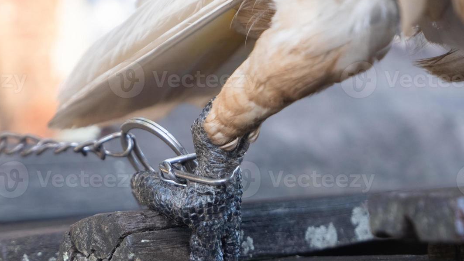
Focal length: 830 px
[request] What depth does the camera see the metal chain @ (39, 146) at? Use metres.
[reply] 0.321 m from the camera.
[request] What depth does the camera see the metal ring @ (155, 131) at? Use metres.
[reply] 0.259 m from the camera.
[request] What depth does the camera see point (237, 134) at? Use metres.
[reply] 0.234 m from the camera.
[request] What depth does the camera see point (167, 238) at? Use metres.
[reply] 0.245 m from the camera.
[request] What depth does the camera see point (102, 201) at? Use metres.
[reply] 0.424 m from the camera.
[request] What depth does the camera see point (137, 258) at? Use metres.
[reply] 0.238 m from the camera.
